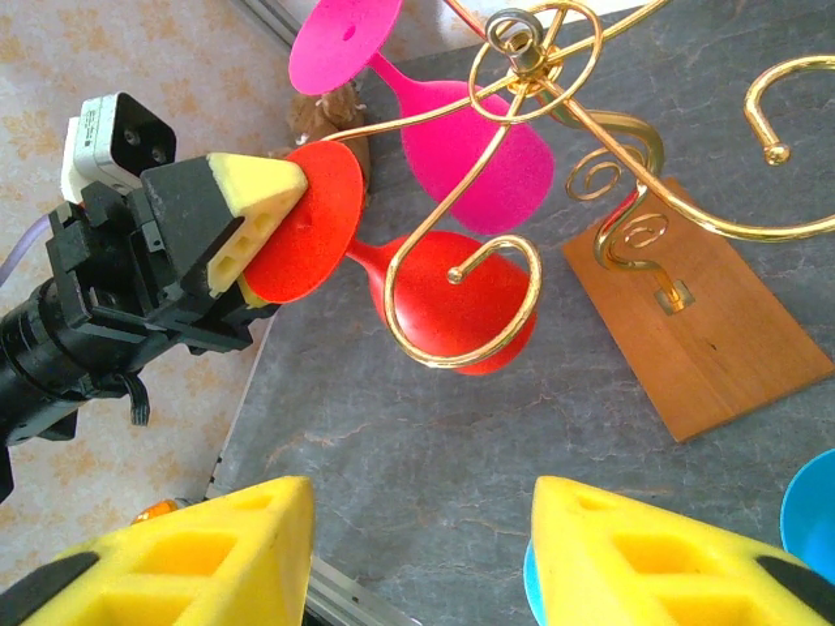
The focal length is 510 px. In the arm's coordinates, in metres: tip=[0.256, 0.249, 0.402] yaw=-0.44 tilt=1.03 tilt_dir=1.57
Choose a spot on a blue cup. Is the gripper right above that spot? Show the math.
Blue cup: at (806, 514)
Spot straight below the gripper: (717, 533)
Offset right in the picture ≈ 0.058 m
Offset up in the picture ≈ 0.006 m
Picture right, in the arm's axes = (cos(yaw), sin(yaw)) = (cos(-0.44), sin(-0.44)) = (0.905, -0.426)
Picture up, in the arm's axes = (-sin(yaw), cos(yaw)) = (0.426, 0.905)
Move = offset right * picture right + offset up * picture up = 0.058 * (0.905, -0.426) + 0.006 * (0.426, 0.905) = (0.055, -0.019) m
Target = tip + move = (0.256, 0.249) + (0.055, -0.019) = (0.311, 0.230) m
Length of the move = sqrt(0.055^2 + (-0.019)^2) = 0.058 m
Lined up (within 0.02 m)? 0.058 >= 0.02, so no
